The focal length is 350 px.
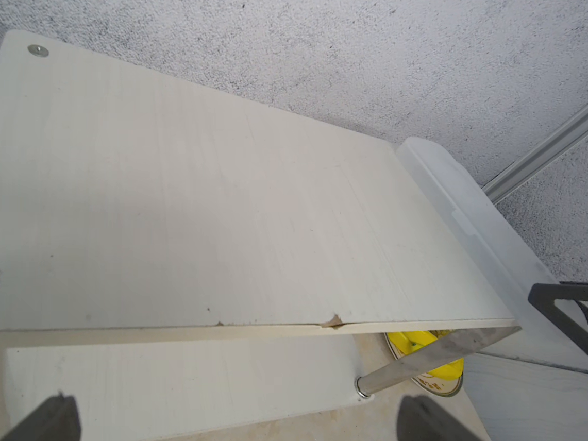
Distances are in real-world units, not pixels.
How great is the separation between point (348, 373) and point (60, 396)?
1.717 feet

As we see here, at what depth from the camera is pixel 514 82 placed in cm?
59.2

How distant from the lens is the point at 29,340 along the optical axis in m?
0.12

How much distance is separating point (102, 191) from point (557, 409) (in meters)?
0.84

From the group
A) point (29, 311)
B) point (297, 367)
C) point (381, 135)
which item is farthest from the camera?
point (381, 135)

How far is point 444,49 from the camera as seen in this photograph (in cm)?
49.6

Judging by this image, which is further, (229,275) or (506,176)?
(506,176)

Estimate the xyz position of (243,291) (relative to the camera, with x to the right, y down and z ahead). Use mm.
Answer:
(-28, 35, 181)

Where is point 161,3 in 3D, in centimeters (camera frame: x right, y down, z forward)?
(-13.0, -20.0, 31.5)

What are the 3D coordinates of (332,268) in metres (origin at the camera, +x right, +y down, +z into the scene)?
(0.022, 0.028, 0.229)

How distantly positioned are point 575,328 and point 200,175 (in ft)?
0.86

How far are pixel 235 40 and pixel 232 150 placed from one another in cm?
19.5

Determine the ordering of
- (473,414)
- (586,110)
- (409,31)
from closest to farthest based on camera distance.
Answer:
(409,31) → (586,110) → (473,414)

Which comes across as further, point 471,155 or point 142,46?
point 471,155

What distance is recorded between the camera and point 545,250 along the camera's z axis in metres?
0.76

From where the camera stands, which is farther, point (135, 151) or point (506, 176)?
point (506, 176)

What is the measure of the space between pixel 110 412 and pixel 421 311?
32.0 cm

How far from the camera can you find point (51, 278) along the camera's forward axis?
12.8 cm

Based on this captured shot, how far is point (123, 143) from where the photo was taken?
0.625 ft

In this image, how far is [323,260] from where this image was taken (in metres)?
0.23

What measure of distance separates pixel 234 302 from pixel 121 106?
0.14 meters

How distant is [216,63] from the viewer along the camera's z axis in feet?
1.26

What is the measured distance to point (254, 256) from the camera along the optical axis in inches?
7.81
